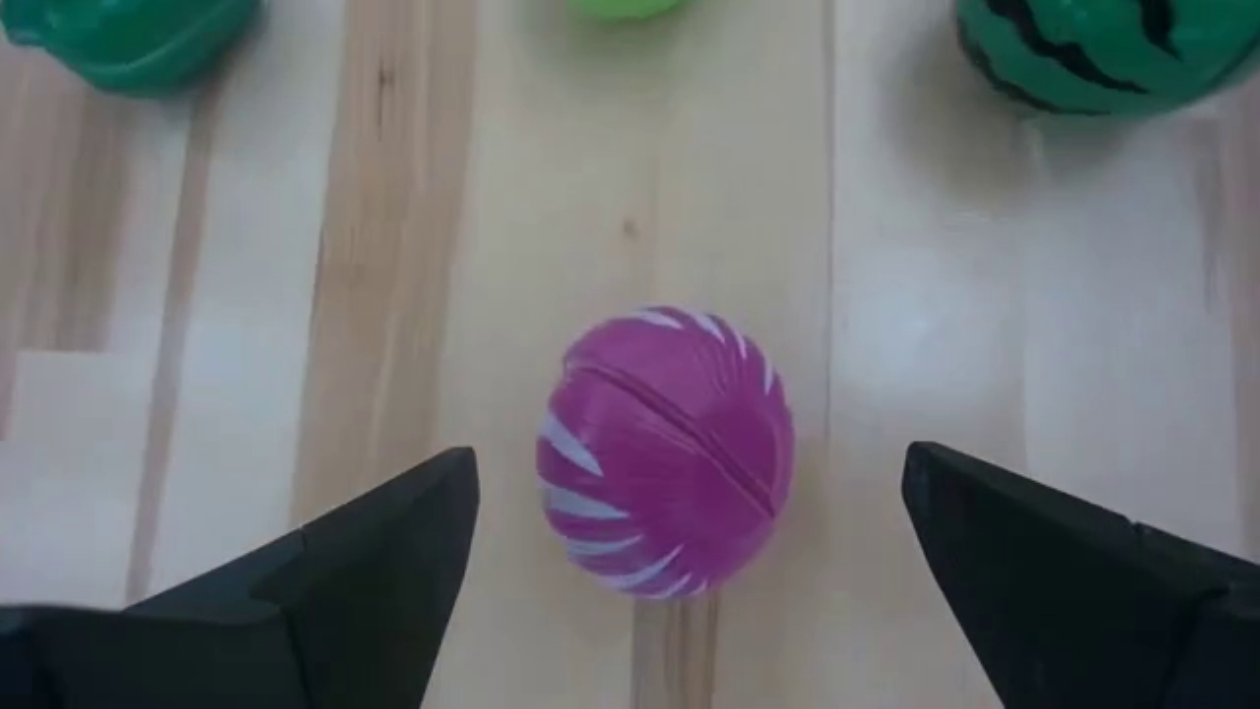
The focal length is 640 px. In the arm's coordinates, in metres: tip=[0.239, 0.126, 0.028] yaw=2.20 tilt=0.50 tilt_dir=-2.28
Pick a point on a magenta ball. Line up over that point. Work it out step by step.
Magenta ball: pixel (666, 424)
Where the gripper would land: (694, 467)
Offset right in the image: about -0.005 m
Offset up in the image: about 0.007 m
Image right, in the arm's axes = (cos(yaw), sin(yaw)) = (cos(2.20), sin(2.20)) = (-0.589, 0.808)
Image up, in the arm's axes = (-sin(yaw), cos(yaw)) = (-0.808, -0.589)
Move = offset right * image right + offset up * image up = -0.005 * (-0.589, 0.808) + 0.007 * (-0.808, -0.589) = (-0.003, -0.008) m
Target = tip + move = (0.239, 0.126) + (-0.003, -0.008) = (0.236, 0.118) m
Distance to move = sqrt((-0.003)^2 + (-0.008)^2) = 0.009 m
Lined up already (within 0.02 m)? 0.009 < 0.02, so yes
